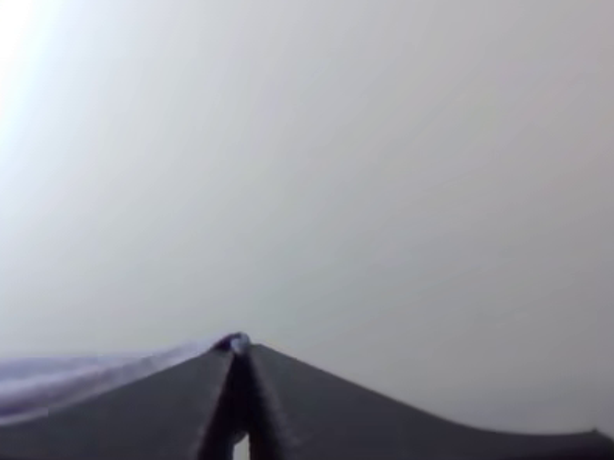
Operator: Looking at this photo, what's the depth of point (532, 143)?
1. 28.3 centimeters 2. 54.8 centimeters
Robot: 2
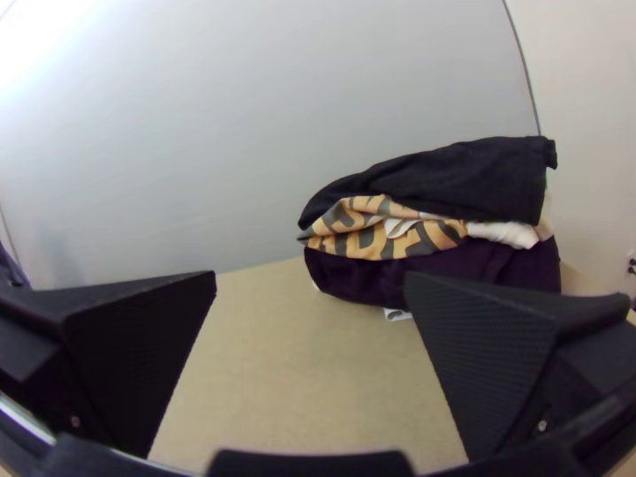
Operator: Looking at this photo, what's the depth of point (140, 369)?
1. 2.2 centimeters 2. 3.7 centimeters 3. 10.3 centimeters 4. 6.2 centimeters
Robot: 4
